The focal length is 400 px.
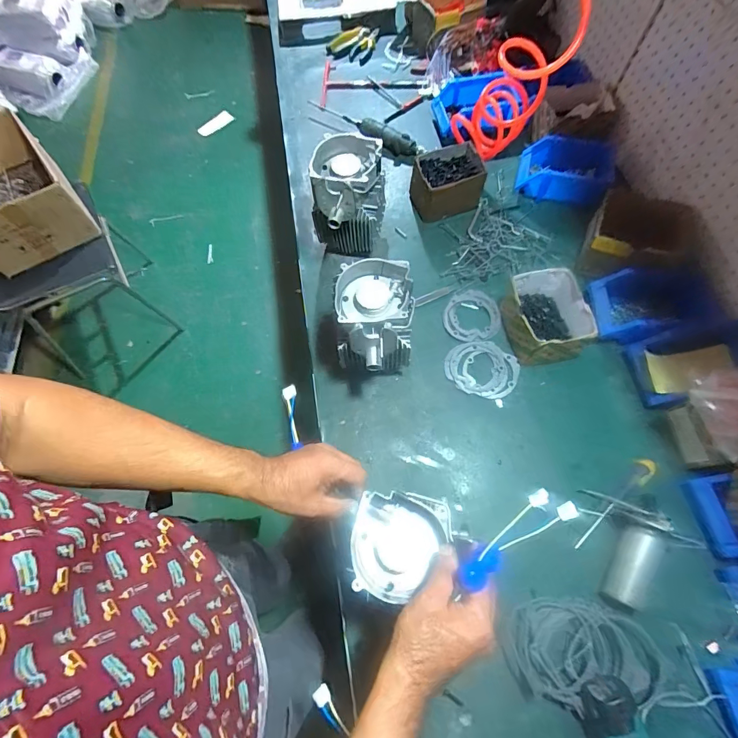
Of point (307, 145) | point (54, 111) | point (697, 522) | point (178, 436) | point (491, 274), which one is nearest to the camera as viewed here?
point (178, 436)

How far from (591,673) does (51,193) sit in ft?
5.147

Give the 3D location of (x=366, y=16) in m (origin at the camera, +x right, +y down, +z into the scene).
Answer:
(-0.008, -0.999, 1.131)

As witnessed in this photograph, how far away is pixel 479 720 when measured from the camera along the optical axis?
1.820 ft

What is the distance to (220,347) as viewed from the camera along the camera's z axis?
161.4cm

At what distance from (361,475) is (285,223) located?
1642mm

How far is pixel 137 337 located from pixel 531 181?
1.526 meters

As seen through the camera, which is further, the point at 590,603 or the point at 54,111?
the point at 54,111

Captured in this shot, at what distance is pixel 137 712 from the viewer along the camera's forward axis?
207 mm

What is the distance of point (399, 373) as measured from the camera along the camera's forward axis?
0.751 metres

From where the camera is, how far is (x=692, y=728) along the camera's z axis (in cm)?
53.6

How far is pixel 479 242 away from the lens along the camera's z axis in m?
0.861

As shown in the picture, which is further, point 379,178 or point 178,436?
point 379,178

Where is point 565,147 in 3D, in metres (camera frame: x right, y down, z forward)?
(0.438, -0.493, 0.888)

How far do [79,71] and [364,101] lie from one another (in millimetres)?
1939

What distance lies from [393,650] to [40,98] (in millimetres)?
2875

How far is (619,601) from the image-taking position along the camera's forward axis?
22.37 inches

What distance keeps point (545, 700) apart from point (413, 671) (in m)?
0.338

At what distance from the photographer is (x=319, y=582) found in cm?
120.3

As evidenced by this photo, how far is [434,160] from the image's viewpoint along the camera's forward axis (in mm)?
867

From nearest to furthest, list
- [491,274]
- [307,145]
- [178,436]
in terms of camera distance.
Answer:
[178,436], [491,274], [307,145]

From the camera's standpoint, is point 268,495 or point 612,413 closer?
point 268,495

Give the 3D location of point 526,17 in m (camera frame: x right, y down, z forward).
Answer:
(0.408, -0.911, 1.033)
